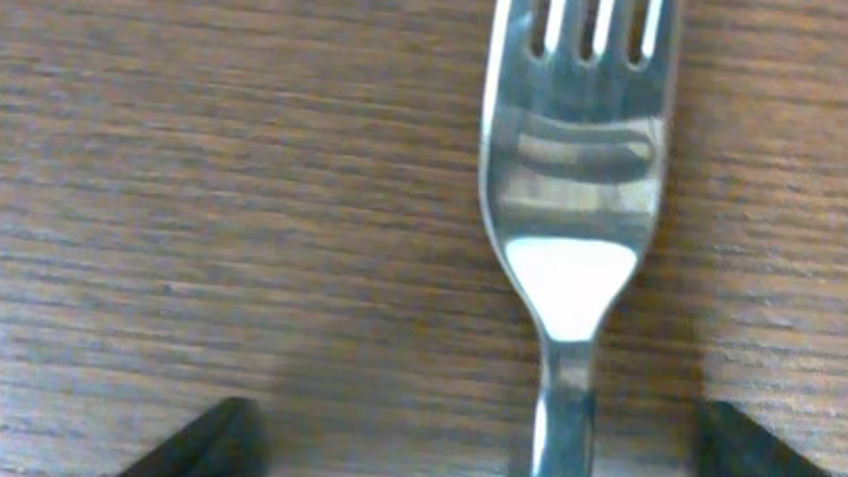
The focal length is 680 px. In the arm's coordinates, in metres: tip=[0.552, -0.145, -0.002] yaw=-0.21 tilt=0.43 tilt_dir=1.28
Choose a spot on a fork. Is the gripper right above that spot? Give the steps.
Fork: at (576, 112)
Spot straight below the gripper: (467, 421)
Offset right in the picture ~ 0.015 m
Offset up in the picture ~ 0.045 m
Picture right, in the arm's axes = (cos(yaw), sin(yaw)) = (cos(-0.21), sin(-0.21)) = (0.978, -0.208)
Picture up, in the arm's axes = (-sin(yaw), cos(yaw)) = (0.208, 0.978)
Move = offset right * picture right + offset up * picture up = 0.015 * (0.978, -0.208) + 0.045 * (0.208, 0.978) = (0.024, 0.041) m
New position = tip + move = (0.552, -0.145) + (0.024, 0.041) = (0.576, -0.104) m
Distance to move = sqrt(0.024**2 + 0.041**2) = 0.048 m
Lined up (within 0.02 m)? 0.048 >= 0.02, so no
